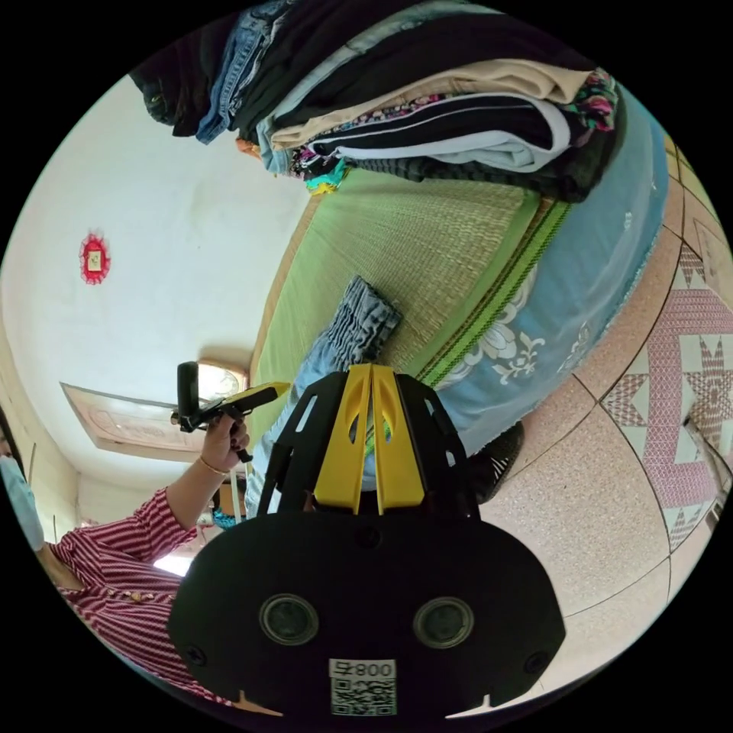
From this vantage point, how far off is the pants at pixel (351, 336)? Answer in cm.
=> 31.7
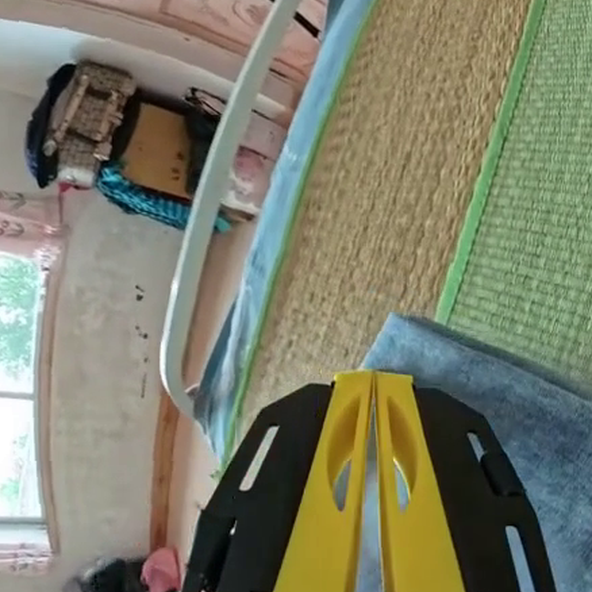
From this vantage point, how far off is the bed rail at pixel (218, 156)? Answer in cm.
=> 65.9
